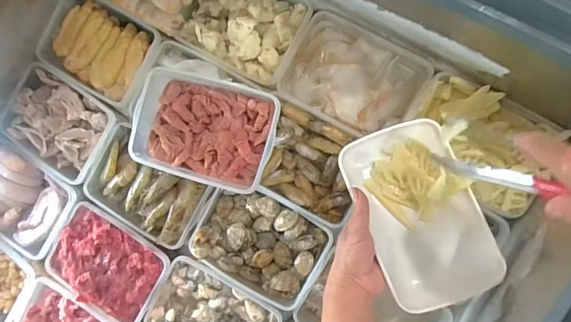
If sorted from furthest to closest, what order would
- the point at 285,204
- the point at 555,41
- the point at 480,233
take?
1. the point at 285,204
2. the point at 480,233
3. the point at 555,41

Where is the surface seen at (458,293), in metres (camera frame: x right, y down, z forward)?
(0.198, 0.154, 0.483)

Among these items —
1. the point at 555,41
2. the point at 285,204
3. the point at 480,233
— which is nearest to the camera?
the point at 555,41

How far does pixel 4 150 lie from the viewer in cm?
58.3

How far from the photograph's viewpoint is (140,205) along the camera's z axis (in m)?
0.59

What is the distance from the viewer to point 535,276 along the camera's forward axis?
1.441 feet

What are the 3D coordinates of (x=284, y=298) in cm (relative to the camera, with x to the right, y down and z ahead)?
(-0.1, 19.6, 57.6)

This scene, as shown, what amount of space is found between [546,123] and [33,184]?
2.371ft

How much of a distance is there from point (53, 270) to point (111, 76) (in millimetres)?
315

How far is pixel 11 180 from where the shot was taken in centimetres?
59.3

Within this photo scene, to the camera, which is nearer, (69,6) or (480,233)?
(480,233)

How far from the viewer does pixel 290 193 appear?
22.75 inches

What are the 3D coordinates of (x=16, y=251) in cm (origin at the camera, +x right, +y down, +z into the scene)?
(-42.4, 14.2, 60.3)

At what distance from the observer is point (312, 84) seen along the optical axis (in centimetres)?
58.4

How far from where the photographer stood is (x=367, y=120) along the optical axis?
1.884ft

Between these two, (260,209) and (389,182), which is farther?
(260,209)

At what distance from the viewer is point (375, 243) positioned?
0.49 metres

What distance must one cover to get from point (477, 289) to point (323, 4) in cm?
39.7

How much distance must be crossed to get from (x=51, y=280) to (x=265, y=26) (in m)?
0.51

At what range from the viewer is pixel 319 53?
59.3 centimetres

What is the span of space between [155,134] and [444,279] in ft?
1.33

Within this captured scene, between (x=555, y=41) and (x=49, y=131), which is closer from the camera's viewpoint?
(x=555, y=41)

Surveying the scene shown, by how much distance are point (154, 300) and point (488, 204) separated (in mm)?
474
